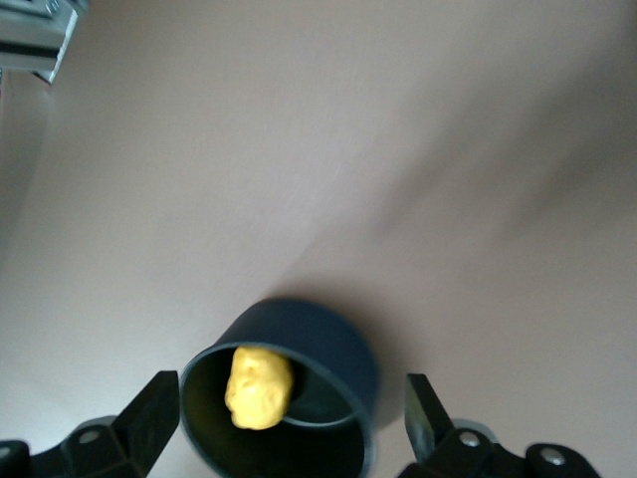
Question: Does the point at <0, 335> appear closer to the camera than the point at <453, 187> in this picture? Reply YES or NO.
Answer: NO

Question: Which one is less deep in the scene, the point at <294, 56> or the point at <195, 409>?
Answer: point at <294, 56>

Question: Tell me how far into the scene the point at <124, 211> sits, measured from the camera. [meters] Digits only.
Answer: 0.383

